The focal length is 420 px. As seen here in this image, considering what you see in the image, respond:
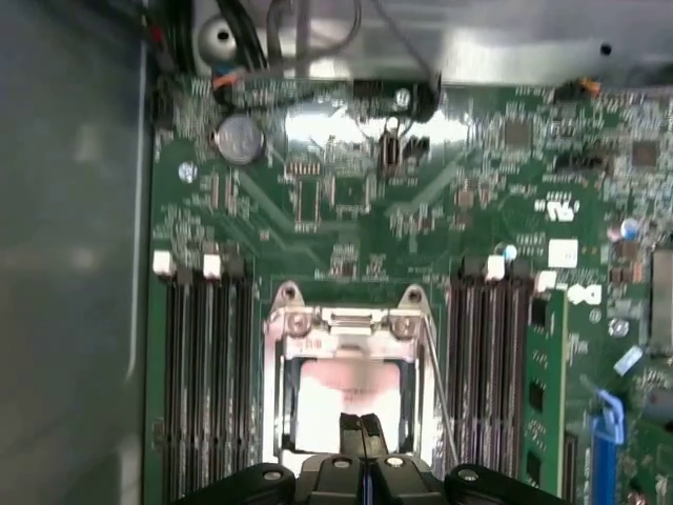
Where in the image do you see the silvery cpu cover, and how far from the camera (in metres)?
[347,323], 0.179 metres

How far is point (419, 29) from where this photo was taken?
0.200 m

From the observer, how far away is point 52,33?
12.3cm

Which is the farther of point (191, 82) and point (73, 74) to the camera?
point (191, 82)

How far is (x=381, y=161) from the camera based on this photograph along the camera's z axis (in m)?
0.183

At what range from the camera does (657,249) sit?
0.185 meters

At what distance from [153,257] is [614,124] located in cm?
21.6

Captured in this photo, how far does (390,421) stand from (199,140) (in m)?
0.149

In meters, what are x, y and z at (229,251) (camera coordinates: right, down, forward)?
(-0.048, -0.003, 0.184)

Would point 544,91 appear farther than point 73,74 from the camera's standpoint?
Yes

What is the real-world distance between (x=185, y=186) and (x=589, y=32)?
0.206 metres

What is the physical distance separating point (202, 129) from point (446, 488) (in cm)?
16.6

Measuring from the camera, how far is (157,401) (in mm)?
182

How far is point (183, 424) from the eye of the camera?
0.598 ft

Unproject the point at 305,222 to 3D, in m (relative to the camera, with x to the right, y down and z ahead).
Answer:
(-0.014, -0.016, 0.185)

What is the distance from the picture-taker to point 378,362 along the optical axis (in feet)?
0.581

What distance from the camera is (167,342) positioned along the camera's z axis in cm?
18.1

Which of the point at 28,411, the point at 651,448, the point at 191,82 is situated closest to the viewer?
the point at 28,411

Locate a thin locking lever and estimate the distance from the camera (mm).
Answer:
[437,377], 183 mm
